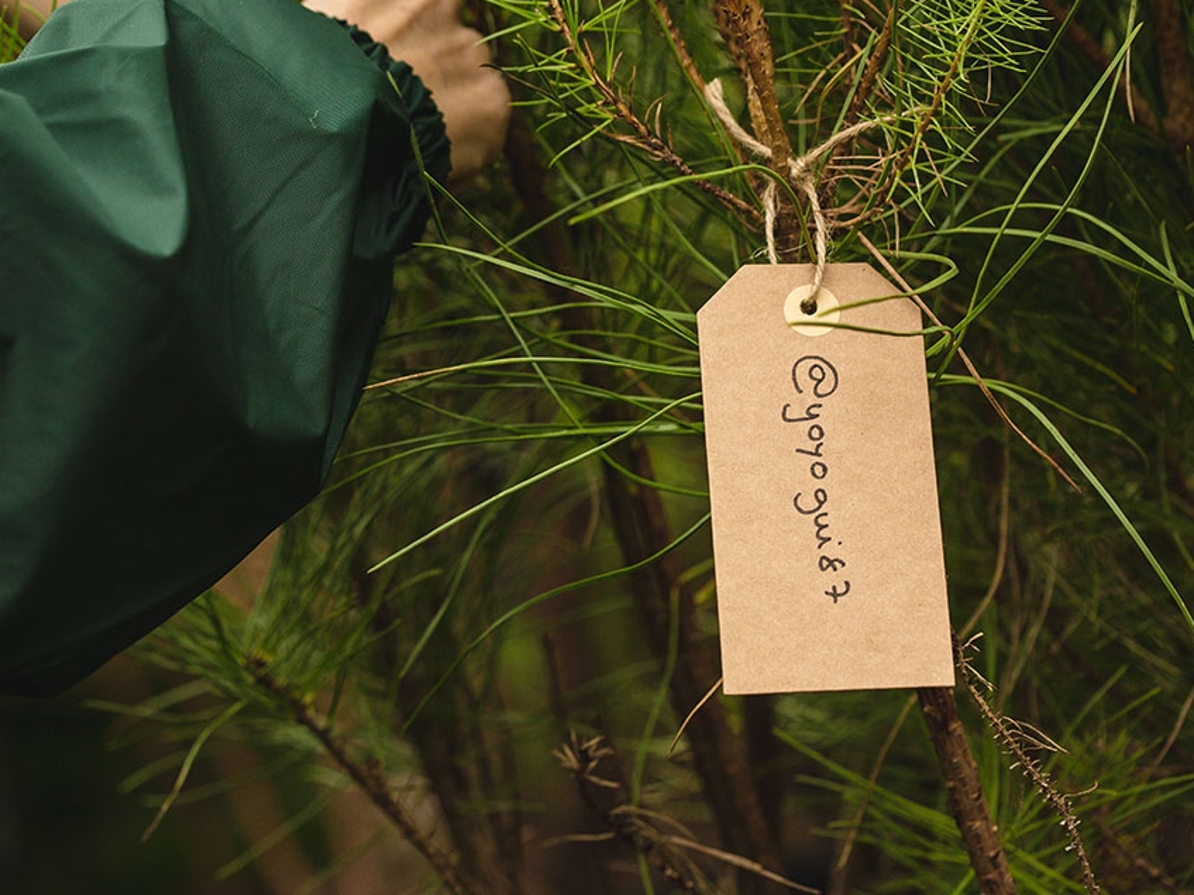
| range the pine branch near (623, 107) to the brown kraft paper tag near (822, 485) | 4.8 inches |
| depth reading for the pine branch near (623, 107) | 23.2 inches |
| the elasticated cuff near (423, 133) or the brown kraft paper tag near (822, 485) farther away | the elasticated cuff |
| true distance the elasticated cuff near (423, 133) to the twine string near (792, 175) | 6.3 inches |
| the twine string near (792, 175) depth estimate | 22.5 inches |
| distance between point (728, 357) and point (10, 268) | 8.2 inches |
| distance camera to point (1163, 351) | 27.7 inches |
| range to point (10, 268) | 23.1 inches |
